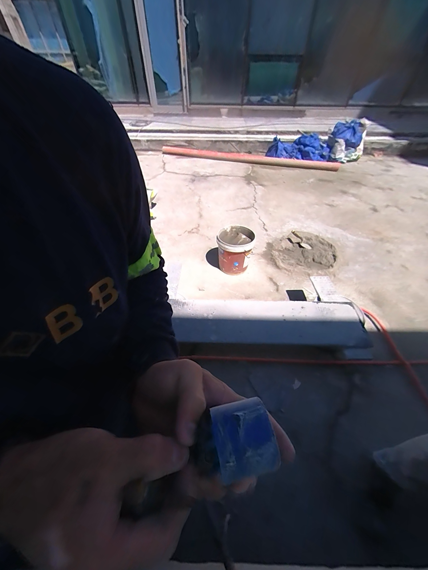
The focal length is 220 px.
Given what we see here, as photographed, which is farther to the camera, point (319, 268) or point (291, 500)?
point (319, 268)

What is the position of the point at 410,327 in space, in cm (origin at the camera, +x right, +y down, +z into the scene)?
(128.4, 27.6, 143.4)

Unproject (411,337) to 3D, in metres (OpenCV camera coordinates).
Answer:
(1.295, 0.341, 1.438)

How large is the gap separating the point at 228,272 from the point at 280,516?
1396mm

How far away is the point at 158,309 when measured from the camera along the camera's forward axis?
0.304m

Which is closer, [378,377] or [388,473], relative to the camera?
[388,473]

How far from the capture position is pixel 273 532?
79.2cm

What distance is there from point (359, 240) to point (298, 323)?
1.454 m

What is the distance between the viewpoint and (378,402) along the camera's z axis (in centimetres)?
113.6

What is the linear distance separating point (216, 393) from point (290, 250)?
6.536 feet

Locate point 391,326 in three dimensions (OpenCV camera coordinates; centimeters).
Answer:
(120.5, 28.2, 148.9)

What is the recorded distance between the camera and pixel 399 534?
719mm

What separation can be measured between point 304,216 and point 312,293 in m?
1.071

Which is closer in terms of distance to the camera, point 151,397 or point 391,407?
point 151,397

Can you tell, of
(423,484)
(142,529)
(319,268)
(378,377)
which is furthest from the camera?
(319,268)

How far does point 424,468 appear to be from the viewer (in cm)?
73.6

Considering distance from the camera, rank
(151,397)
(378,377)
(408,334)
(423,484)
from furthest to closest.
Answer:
(408,334) > (378,377) > (423,484) > (151,397)

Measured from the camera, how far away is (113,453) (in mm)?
138

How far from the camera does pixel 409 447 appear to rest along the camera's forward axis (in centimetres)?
78.3

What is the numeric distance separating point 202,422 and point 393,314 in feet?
6.017

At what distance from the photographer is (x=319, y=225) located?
7.524 feet

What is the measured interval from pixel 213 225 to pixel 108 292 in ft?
6.895

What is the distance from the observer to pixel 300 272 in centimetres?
181.0
